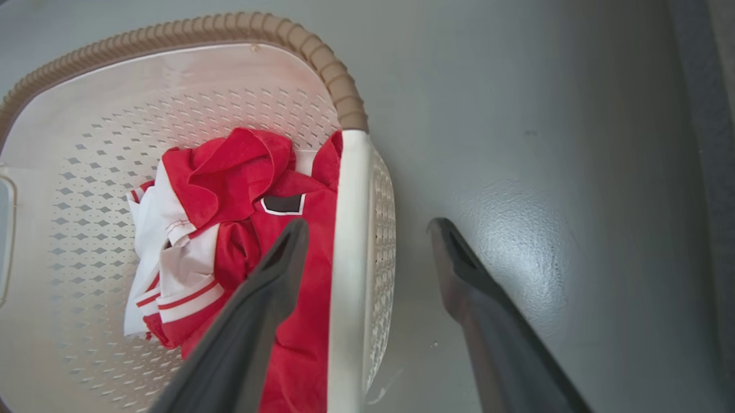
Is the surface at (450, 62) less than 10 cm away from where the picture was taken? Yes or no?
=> no
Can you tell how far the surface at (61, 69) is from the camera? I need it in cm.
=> 16.3 cm
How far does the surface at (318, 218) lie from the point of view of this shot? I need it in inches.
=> 8.2 in
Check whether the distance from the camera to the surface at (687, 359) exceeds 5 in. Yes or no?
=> yes
